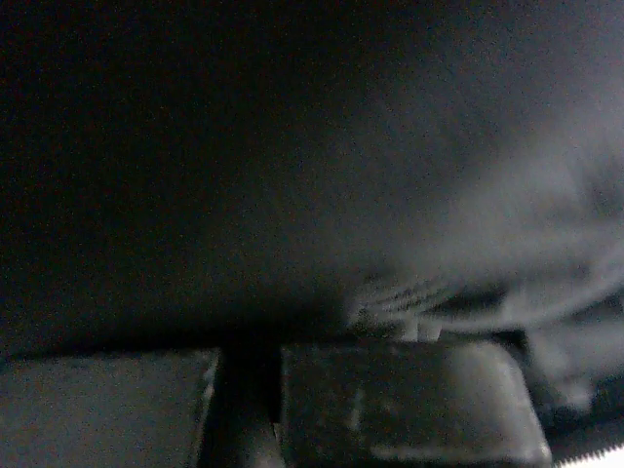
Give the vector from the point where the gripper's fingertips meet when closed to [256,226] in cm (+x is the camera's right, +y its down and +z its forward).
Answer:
(-0.2, -2.0, -9.1)

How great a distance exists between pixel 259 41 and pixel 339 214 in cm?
2.8

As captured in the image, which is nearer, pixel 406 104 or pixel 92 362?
pixel 92 362

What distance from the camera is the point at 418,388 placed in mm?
32

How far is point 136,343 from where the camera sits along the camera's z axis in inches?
2.38

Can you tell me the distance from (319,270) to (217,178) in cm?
2.4

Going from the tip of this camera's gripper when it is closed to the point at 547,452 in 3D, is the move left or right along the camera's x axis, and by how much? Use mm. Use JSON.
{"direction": "right", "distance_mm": 25}

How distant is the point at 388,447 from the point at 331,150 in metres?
0.040

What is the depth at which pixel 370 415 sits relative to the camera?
0.030 m

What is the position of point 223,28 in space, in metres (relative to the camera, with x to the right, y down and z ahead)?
(-0.012, -0.027, 0.050)

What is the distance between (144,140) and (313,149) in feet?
0.076

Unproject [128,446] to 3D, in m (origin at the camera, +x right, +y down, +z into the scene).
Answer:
(-0.015, 0.016, 0.029)

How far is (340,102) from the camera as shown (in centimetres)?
5.4

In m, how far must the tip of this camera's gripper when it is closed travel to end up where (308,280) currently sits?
0.084

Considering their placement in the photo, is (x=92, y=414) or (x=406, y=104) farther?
(x=406, y=104)

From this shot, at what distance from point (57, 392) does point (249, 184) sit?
0.034 meters

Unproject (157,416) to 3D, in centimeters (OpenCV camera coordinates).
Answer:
(-1.4, 1.6, 3.3)

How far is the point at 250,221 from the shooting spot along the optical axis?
0.190 ft

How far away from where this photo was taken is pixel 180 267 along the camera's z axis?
0.191 feet

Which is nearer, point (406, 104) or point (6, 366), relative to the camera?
point (6, 366)

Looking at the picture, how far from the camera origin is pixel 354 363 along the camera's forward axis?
3.3 centimetres

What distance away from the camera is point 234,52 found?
51 millimetres

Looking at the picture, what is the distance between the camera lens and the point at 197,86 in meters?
0.051
